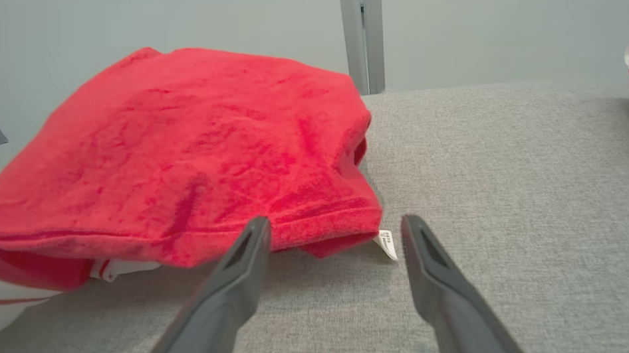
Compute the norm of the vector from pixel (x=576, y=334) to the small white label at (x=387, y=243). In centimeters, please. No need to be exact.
About 9 cm
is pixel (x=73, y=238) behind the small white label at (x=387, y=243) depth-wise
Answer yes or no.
No
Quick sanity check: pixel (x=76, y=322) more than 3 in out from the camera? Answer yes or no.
Yes
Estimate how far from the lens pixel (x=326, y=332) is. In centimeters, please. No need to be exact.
About 15 cm
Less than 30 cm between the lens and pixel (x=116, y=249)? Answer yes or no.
Yes
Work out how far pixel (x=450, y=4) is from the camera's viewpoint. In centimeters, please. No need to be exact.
About 60 cm
